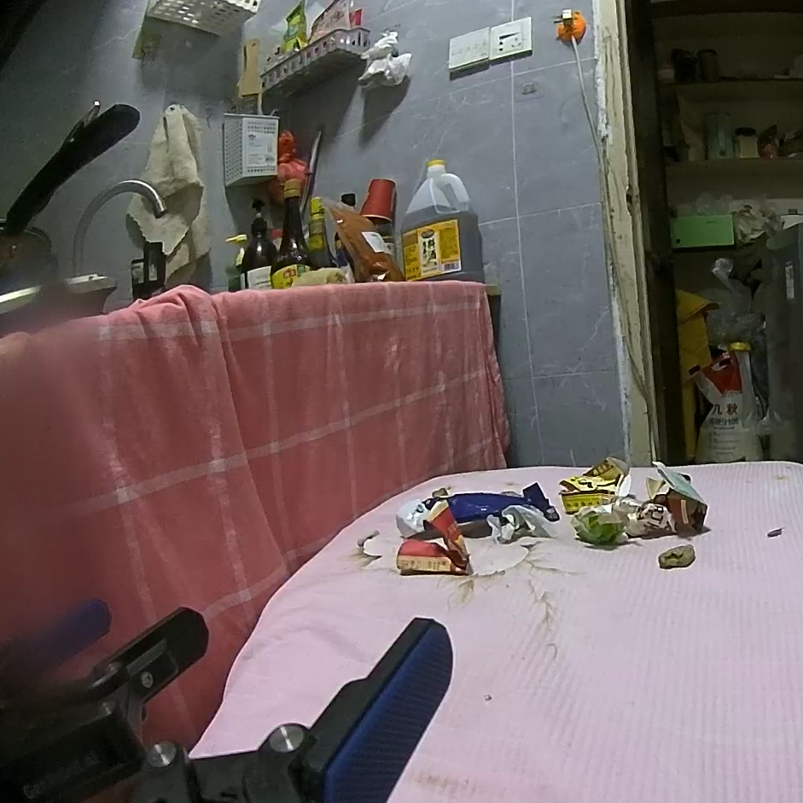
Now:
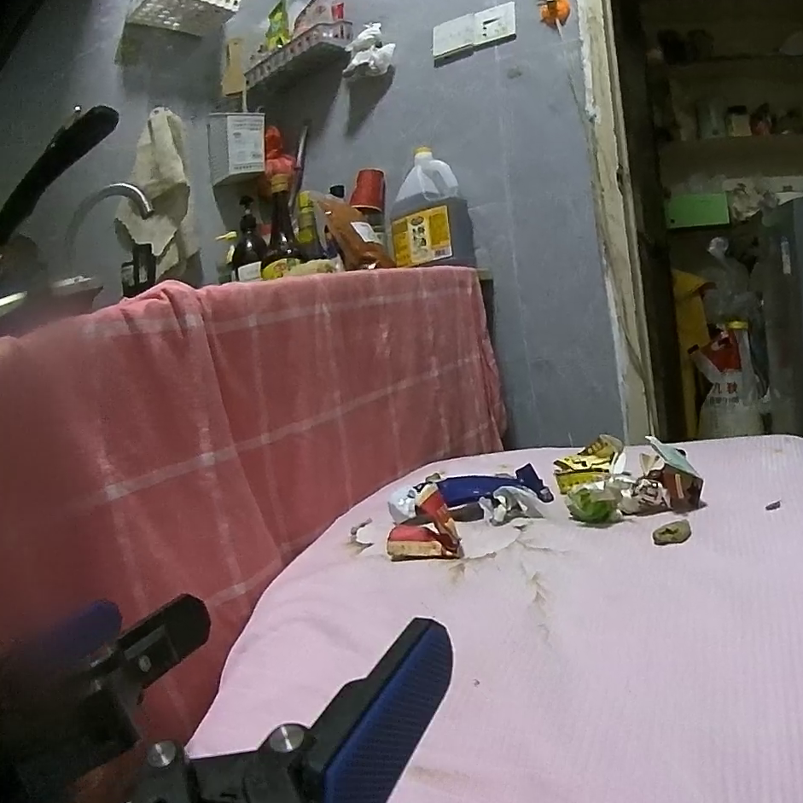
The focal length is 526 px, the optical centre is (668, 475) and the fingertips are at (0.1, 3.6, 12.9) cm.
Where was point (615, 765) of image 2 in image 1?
[616, 775]
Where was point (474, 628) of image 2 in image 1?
[481, 642]
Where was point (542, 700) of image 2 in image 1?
[547, 712]
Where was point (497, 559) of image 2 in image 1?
[505, 577]
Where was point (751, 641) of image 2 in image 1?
[751, 662]
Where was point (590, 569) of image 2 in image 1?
[597, 589]
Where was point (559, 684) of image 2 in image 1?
[564, 698]
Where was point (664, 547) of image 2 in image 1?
[669, 570]
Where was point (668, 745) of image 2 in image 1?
[669, 757]
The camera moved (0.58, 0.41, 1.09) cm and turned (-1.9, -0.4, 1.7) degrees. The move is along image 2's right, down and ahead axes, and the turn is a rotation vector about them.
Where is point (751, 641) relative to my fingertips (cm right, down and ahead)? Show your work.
Match in image 1: (751, 662)
Lens distortion: small
Corrected for the turn = (751, 662) rotated by (1.9, 0.4, -1.7) degrees = (759, 640)
Shift in x = 759 - 751 = 8 px, too small to triangulate
Estimated depth ≈ 23.9 cm
Right of the camera ≈ 3.9 cm
Down from the camera ≈ 7.9 cm
Offset = (right, down, depth) - fingertips = (3.9, 7.9, 23.9) - (0.1, 3.6, 12.9) = (3.8, 4.3, 11.0) cm
Between the fingers? no
